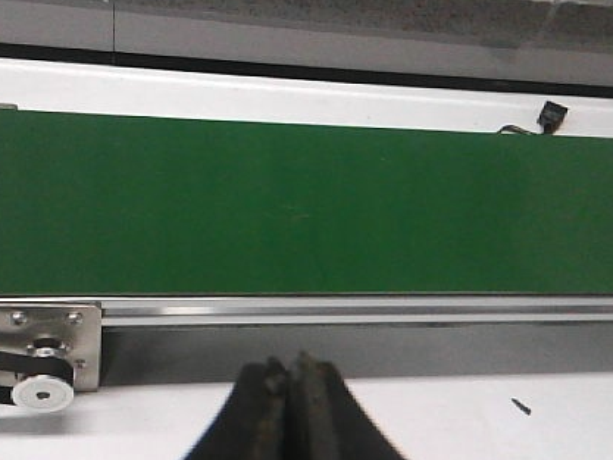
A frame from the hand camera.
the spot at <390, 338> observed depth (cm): 44.4
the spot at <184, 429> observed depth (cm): 37.2
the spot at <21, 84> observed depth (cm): 56.8
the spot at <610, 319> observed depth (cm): 42.1
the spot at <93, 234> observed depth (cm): 36.5
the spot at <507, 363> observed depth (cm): 44.6
